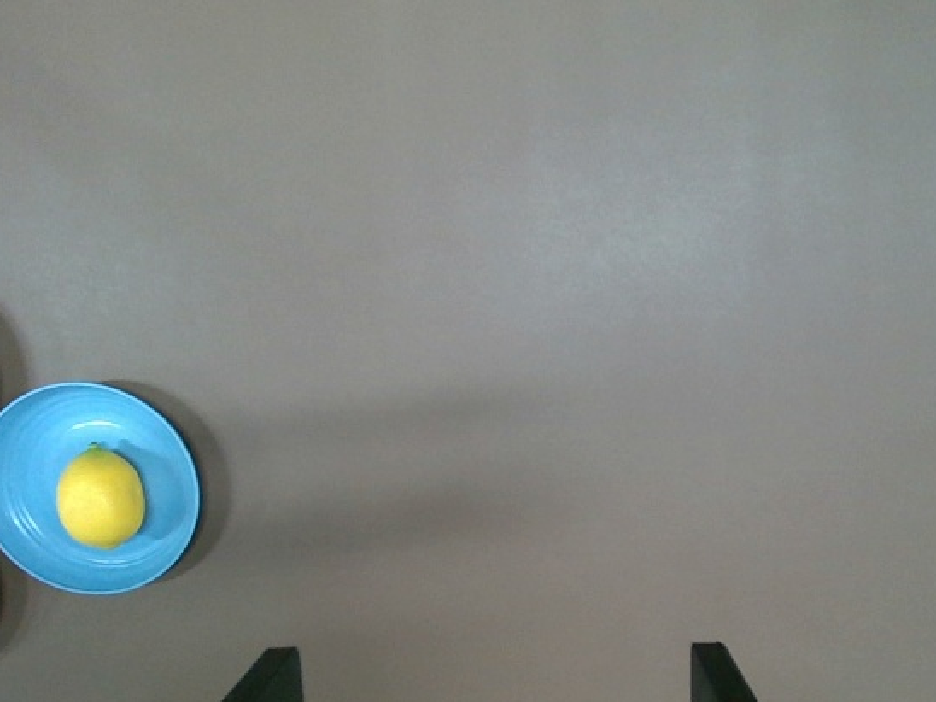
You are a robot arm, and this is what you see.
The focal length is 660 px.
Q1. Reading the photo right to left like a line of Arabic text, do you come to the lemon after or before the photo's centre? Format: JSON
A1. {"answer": "after"}

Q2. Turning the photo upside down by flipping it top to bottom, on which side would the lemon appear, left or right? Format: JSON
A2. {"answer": "left"}

